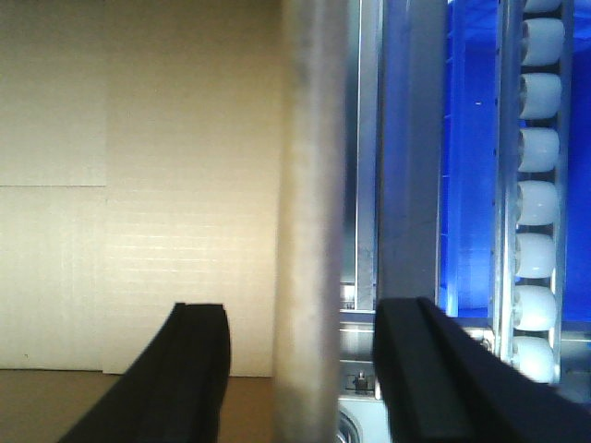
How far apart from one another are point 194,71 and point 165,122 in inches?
1.52

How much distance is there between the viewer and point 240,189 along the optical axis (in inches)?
11.98

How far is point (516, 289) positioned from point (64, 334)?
1.009ft

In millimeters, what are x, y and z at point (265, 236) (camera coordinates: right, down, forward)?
(-20, 21, 305)

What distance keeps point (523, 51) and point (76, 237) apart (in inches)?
12.76

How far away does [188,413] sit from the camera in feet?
0.247

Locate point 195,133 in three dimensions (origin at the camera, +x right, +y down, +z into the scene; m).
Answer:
(-0.067, -0.049, 0.305)

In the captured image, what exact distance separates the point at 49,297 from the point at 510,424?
322 mm

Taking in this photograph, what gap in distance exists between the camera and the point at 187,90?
11.98 inches

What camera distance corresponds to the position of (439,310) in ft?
0.345

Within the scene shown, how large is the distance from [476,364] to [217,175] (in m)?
0.243

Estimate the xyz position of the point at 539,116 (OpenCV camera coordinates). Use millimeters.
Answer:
(163, -60, 308)

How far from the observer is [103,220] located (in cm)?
31.2

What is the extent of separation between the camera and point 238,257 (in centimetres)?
30.5

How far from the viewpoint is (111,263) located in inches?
12.30

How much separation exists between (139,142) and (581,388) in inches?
14.08

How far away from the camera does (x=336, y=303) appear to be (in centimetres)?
8.6

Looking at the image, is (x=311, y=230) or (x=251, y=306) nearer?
(x=311, y=230)

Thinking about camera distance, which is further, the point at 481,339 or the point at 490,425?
the point at 481,339

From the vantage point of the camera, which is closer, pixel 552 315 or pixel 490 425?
pixel 490 425

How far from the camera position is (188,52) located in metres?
0.301
